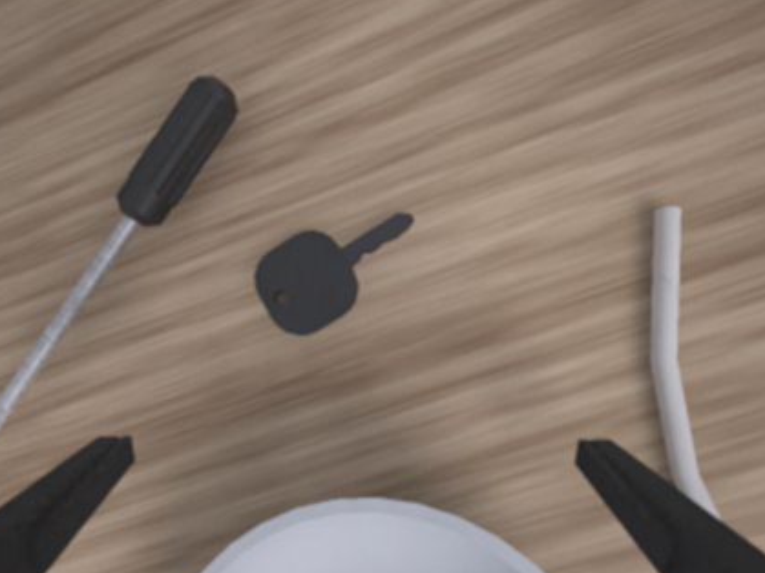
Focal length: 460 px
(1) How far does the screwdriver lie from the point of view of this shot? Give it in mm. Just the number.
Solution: 128
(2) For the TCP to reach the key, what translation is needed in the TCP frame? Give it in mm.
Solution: 10 left / 32 up / 37 forward
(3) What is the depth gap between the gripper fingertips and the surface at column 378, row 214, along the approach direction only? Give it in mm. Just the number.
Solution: 45
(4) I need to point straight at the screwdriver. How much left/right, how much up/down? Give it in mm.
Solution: 60 left / 51 up
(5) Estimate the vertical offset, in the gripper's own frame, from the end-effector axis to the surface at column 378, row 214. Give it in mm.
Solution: 49 up
